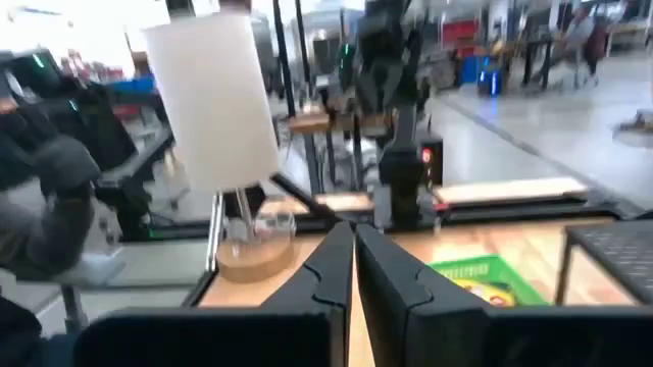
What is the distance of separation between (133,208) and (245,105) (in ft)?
1.403

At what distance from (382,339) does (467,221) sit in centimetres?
61.9

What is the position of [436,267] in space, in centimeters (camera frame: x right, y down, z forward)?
(15.9, 12.3, 47.5)

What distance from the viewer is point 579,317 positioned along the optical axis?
0.034m

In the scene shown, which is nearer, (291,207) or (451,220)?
(451,220)

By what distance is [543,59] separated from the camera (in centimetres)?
459.3

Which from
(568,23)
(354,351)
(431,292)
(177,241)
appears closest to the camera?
(431,292)

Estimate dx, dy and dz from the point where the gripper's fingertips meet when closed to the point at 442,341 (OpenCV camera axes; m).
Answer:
(0.007, 0.005, -0.060)

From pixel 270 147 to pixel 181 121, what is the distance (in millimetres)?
137

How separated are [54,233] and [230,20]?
56.4 cm

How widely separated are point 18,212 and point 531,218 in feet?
3.216

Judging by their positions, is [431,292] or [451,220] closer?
[431,292]

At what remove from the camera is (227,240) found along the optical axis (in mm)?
637

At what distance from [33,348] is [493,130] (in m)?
4.034

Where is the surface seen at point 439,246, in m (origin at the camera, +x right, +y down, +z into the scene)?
(0.202, 0.114, 0.586)

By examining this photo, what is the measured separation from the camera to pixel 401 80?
0.440 metres

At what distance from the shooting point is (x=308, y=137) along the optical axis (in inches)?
75.03

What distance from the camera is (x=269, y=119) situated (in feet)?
1.757

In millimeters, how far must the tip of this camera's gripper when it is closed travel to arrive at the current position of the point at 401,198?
532

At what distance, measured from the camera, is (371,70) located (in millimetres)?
449

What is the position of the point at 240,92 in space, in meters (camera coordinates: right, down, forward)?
(-0.120, -0.127, 0.471)

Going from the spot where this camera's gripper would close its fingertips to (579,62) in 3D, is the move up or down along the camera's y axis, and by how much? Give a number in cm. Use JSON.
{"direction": "up", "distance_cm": 164.1}

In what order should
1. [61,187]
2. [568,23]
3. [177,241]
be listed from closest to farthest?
[61,187] < [177,241] < [568,23]

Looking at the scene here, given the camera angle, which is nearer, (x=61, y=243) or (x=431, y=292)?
(x=431, y=292)

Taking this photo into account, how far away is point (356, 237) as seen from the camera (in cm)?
10.3

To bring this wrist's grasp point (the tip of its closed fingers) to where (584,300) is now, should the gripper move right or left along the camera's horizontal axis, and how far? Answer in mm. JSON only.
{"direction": "right", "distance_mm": 326}

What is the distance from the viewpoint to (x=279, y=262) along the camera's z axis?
57.9 centimetres
